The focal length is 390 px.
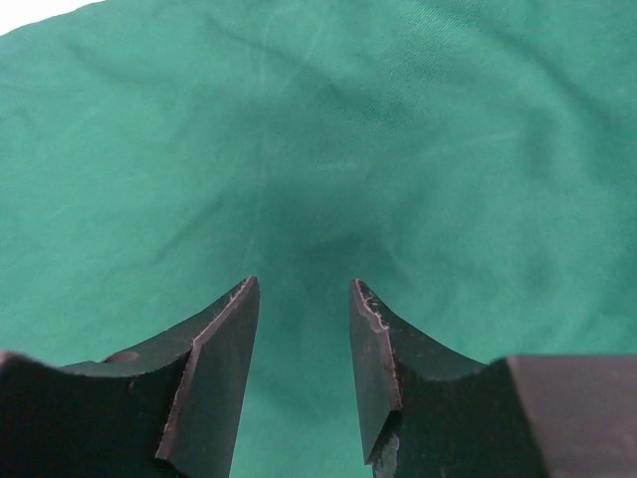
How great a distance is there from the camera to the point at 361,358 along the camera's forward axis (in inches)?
4.09

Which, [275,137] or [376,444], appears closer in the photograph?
[376,444]

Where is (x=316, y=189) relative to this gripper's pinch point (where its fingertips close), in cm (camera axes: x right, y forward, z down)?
(0.5, 1.3, -4.0)

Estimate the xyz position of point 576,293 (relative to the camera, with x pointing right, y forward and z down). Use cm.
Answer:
(11.6, 17.3, 2.2)

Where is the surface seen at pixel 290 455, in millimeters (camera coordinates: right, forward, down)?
(-14, 188, 102)

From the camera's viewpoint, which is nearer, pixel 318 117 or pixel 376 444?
pixel 376 444

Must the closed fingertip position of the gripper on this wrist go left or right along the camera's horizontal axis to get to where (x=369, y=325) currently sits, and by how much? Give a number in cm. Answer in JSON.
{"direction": "right", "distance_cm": 1.9}

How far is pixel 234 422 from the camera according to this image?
11.1cm

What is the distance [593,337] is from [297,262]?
140mm

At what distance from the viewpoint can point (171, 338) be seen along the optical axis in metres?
0.09

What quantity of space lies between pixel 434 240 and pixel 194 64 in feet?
0.40

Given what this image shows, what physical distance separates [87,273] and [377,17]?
0.526 feet

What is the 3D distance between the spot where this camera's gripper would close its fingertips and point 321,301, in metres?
0.03

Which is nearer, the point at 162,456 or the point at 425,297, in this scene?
the point at 162,456

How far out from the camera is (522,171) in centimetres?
16.2

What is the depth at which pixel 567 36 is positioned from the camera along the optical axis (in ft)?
0.50

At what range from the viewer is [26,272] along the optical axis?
16.8 cm

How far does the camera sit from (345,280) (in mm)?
171

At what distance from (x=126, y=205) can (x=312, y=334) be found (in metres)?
0.10

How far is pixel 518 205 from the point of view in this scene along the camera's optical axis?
16.5 centimetres

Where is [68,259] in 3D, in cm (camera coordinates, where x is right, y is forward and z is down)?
(-10.8, 16.7, 0.6)

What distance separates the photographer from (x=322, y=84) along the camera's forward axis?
15.4 centimetres

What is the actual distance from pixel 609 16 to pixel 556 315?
0.12 m

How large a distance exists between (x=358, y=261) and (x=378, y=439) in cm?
9.7

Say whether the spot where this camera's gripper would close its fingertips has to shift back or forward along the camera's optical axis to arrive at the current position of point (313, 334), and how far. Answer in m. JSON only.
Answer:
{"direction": "forward", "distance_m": 0.026}
